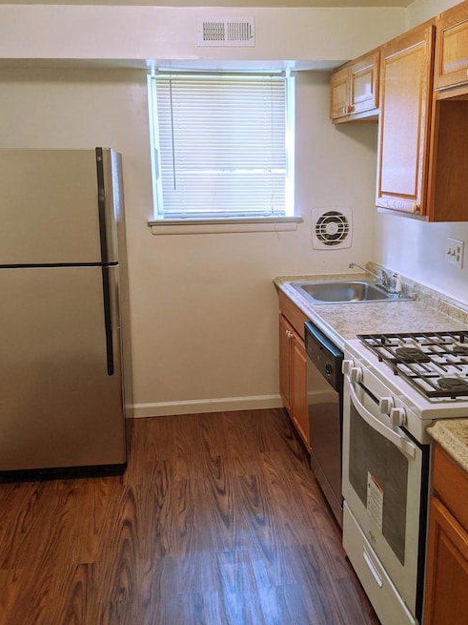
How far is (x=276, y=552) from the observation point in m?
2.42

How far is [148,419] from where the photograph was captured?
374 cm

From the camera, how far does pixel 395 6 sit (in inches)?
118

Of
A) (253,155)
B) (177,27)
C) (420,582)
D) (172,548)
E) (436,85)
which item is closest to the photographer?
(420,582)

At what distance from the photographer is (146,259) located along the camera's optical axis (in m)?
3.54

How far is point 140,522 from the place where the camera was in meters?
2.67

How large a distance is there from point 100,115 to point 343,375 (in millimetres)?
2143

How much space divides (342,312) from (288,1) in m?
1.63

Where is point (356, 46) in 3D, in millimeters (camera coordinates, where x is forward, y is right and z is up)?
(3030, 661, 1440)

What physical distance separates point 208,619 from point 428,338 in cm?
132

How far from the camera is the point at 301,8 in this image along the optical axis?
298 centimetres

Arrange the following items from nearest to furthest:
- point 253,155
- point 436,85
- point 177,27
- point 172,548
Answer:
point 436,85
point 172,548
point 177,27
point 253,155

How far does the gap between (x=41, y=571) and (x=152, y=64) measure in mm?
2544

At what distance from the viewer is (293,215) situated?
11.8ft

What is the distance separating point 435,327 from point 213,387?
5.70 feet

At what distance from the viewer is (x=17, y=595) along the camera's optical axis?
223 centimetres

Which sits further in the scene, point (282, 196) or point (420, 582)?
point (282, 196)

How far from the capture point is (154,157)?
343 cm

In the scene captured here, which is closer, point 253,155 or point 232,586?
point 232,586

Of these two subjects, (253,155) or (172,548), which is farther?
(253,155)

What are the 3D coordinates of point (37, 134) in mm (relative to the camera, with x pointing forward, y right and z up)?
(3286, -1131, 1028)

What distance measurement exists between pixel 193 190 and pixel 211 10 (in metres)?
1.02

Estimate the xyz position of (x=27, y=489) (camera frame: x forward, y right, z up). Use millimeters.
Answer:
(3001, -1065, -907)
